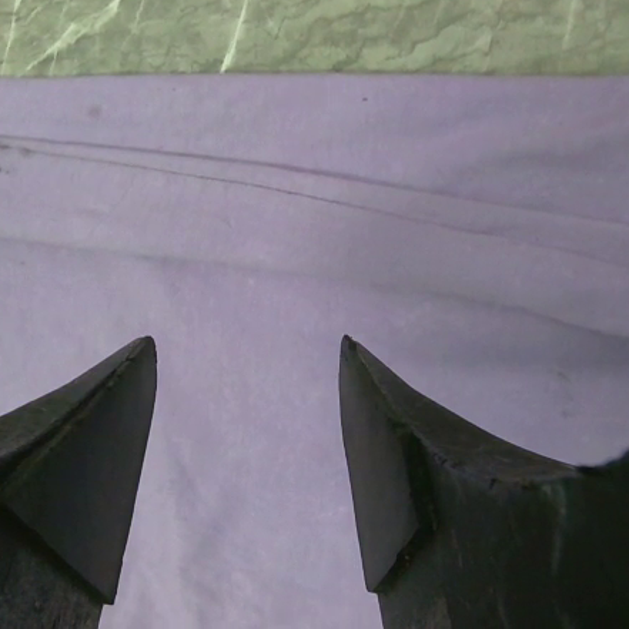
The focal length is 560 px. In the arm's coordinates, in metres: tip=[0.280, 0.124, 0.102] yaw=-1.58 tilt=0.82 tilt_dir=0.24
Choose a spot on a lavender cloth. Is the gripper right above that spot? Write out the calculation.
Lavender cloth: pixel (505, 233)
Spot straight below the gripper: (311, 307)
Offset right in the image ≈ 0.077 m
Offset up in the image ≈ 0.031 m
Image right, in the arm's axes = (cos(yaw), sin(yaw)) = (cos(-1.58), sin(-1.58)) = (-0.009, -1.000)
Image up, in the arm's axes = (-sin(yaw), cos(yaw)) = (1.000, -0.009)
Move = offset right × image right + offset up × image up = 0.077 × (-0.009, -1.000) + 0.031 × (1.000, -0.009) = (0.030, -0.077) m
Target = tip + move = (0.280, 0.124) + (0.030, -0.077) = (0.310, 0.047) m
Distance to move = √(0.030² + (-0.077)²) = 0.083 m
Lined up (within 0.02 m)? 0.083 ≥ 0.02, so no
